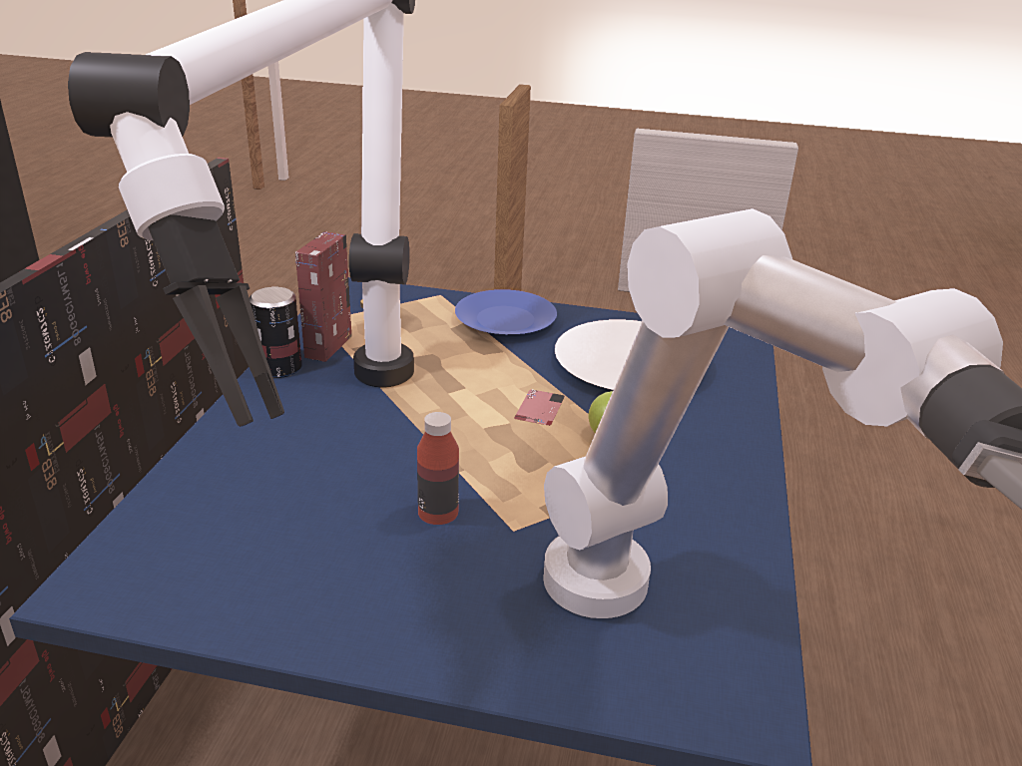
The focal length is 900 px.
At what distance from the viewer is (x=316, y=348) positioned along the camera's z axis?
1.39 m

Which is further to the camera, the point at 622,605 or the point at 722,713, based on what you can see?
the point at 622,605

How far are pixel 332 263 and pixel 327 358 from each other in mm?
148

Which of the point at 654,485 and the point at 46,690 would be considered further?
the point at 46,690

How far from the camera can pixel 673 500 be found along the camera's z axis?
44.29 inches

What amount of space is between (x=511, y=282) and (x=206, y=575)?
77.65 inches

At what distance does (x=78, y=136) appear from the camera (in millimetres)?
4590

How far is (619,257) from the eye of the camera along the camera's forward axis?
3461 millimetres

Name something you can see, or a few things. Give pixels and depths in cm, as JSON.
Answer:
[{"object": "plate", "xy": [505, 311], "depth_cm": 156.0}, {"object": "bottle", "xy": [437, 471], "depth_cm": 102.8}]

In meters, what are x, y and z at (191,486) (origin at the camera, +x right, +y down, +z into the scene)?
(-0.394, 0.127, 1.113)

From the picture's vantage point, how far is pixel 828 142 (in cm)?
503.4

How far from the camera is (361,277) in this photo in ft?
4.13

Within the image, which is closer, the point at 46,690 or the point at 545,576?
the point at 545,576

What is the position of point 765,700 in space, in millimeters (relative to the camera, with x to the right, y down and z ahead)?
(242, 303, 861)

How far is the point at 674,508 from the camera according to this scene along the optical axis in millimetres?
1111

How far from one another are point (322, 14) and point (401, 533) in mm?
591

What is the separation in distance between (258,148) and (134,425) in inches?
108.19

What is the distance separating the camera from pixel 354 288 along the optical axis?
162.8cm
